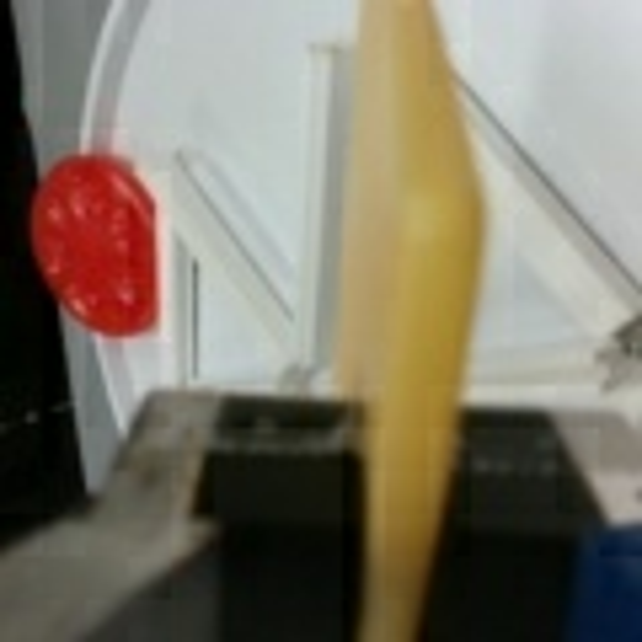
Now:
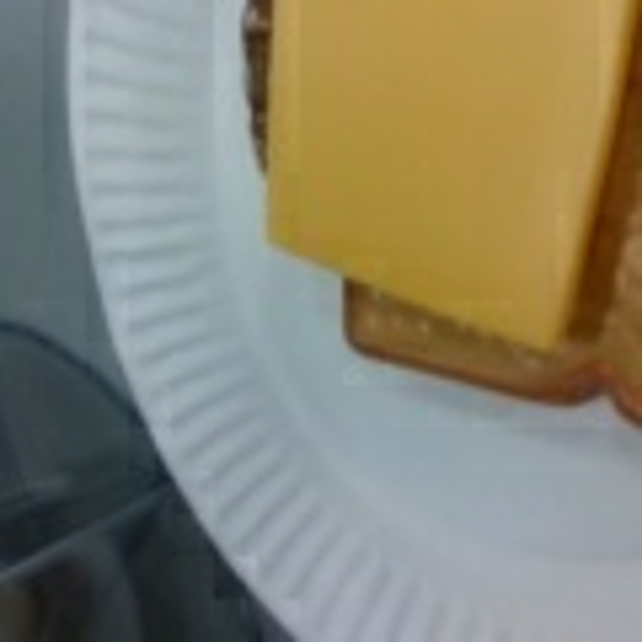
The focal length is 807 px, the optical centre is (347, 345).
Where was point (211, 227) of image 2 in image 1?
out of view
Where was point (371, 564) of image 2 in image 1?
out of view
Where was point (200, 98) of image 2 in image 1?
out of view
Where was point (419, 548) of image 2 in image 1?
out of view
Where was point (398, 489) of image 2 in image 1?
out of view
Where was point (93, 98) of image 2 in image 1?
out of view
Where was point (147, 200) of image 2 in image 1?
out of view
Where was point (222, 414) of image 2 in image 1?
out of view
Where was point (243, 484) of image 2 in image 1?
out of view
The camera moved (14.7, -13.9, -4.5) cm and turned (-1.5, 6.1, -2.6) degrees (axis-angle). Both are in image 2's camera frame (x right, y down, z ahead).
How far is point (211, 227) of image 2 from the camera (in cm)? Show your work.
In image 1: out of view, so can't triangulate
Depth by eye ≈ 20.2 cm
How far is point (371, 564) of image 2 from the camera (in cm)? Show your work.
In image 1: out of view, so can't triangulate
Depth by eye ≈ 18.5 cm
